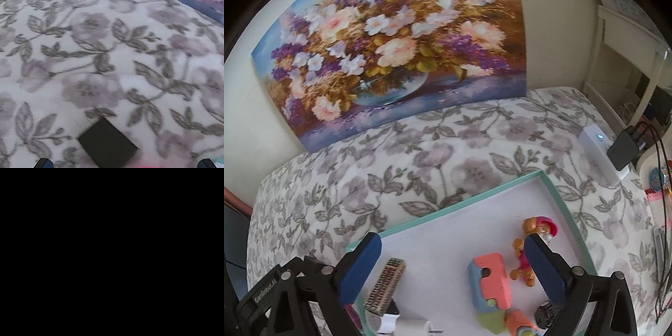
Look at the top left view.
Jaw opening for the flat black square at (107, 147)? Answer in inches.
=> about 2.1 inches
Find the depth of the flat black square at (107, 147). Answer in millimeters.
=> about 176 millimeters
